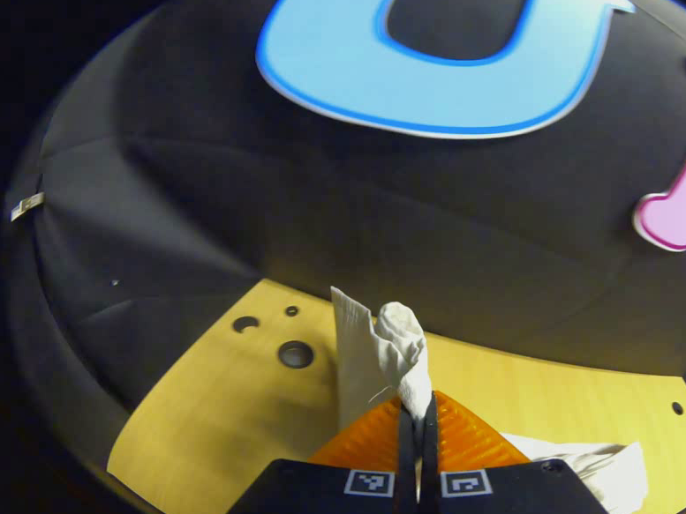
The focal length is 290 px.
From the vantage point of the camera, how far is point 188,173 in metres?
0.340

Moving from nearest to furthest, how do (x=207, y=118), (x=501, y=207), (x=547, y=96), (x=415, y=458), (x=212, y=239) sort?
(x=415, y=458) < (x=547, y=96) < (x=501, y=207) < (x=207, y=118) < (x=212, y=239)

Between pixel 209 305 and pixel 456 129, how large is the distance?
536 mm

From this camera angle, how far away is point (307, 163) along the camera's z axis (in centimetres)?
27.2

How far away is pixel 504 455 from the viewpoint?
0.197ft

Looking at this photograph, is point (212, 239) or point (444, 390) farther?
point (212, 239)

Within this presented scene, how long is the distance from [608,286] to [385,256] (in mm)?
284

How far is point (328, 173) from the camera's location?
0.271m

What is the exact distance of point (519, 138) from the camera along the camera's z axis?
0.177 metres

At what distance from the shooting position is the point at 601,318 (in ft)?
0.844

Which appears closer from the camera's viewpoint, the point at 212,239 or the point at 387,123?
the point at 387,123

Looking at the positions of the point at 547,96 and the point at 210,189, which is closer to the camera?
the point at 547,96

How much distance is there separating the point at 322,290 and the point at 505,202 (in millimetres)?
317

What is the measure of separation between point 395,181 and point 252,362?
0.329 m

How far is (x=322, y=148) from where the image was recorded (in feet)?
0.832

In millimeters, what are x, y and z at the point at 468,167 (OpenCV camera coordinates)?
(102, -90, 212)

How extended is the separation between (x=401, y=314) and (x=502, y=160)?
16.6 centimetres

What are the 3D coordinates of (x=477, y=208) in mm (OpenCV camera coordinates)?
(121, -53, 236)

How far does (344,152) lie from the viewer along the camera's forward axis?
249 millimetres

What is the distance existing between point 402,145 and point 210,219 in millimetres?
311

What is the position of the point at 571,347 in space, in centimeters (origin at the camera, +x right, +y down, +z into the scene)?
(36.4, 17.1, 32.6)

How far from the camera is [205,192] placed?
35.8 cm

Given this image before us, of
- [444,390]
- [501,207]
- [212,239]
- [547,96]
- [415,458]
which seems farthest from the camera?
[212,239]
